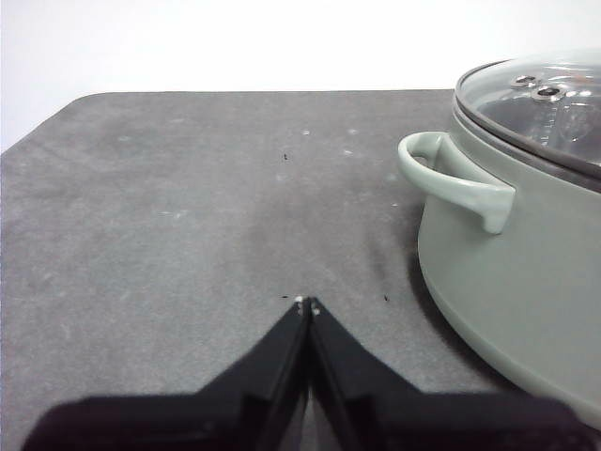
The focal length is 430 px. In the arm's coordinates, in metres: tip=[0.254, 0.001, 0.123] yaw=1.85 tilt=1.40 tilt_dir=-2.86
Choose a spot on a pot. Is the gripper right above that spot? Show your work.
Pot: pixel (510, 237)
Where the gripper would land: below the image
Gap right in the image ≈ 0.095 m
Gap up in the image ≈ 0.070 m
Image right, in the arm's axes = (cos(yaw), sin(yaw)) = (cos(1.85), sin(1.85)) = (-0.276, 0.961)
Image up, in the arm's axes = (-sin(yaw), cos(yaw)) = (-0.961, -0.276)
Move = gap right × image right + gap up × image up = 0.095 × (-0.276, 0.961) + 0.070 × (-0.961, -0.276) = (-0.093, 0.072) m
Target = tip + move = (0.254, 0.001) + (-0.093, 0.072) = (0.161, 0.073) m
Length of the move = √((-0.093)² + 0.072²) = 0.118 m
Lined up (within 0.02 m)? 0.118 ≥ 0.02, so no
